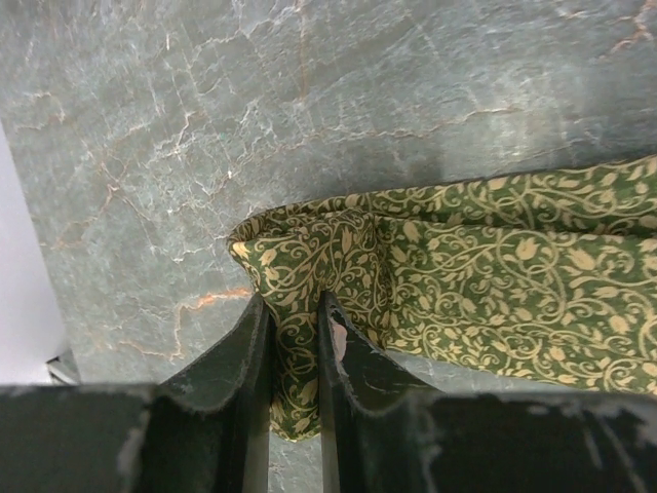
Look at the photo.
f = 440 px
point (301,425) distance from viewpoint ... 122 mm
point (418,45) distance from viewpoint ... 146 mm
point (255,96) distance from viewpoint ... 193 mm
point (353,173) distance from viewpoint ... 176 mm
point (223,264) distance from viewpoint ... 244 mm
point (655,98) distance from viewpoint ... 117 mm
